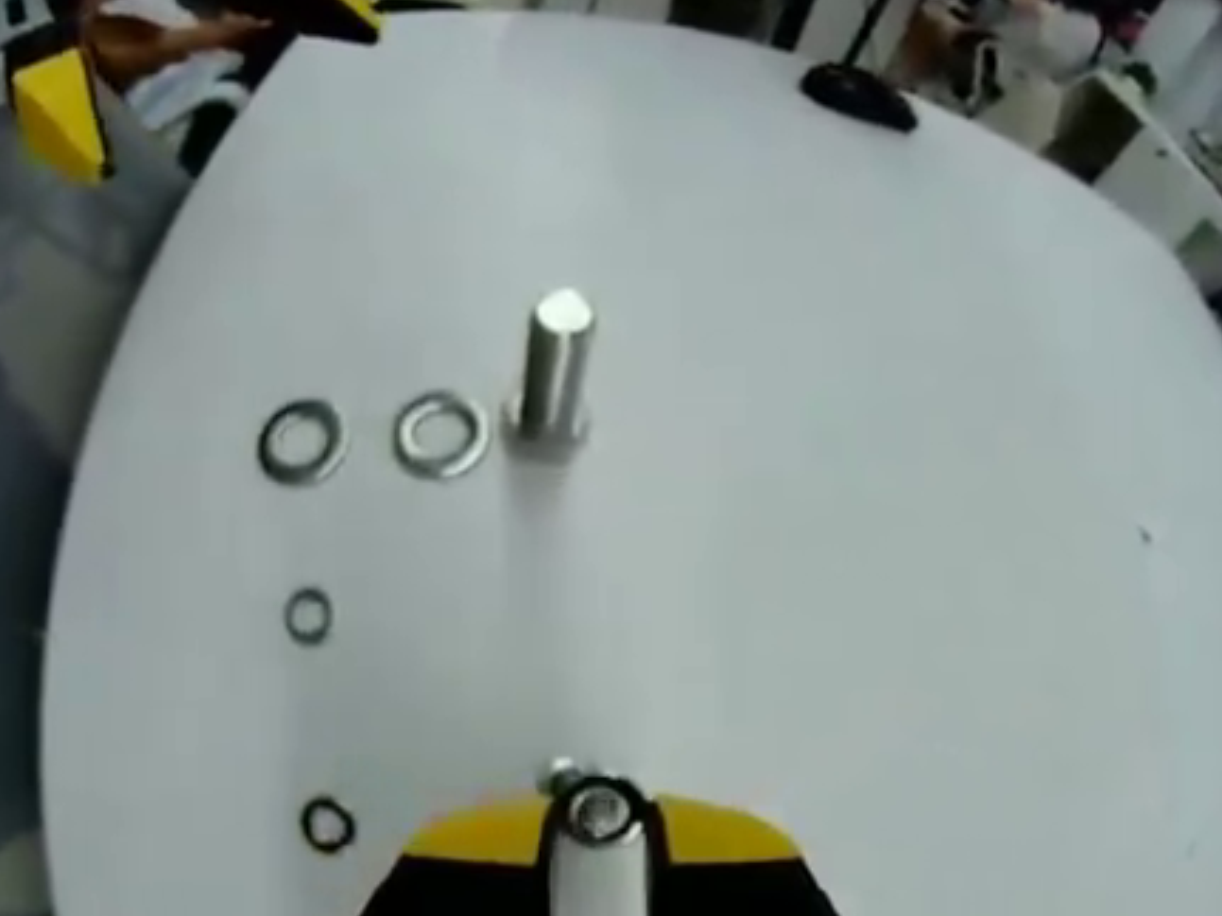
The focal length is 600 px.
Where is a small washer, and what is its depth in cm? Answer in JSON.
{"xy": [426, 463], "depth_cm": 21.1}
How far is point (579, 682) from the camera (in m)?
0.19
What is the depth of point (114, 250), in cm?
22.9
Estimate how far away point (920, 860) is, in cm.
18.4
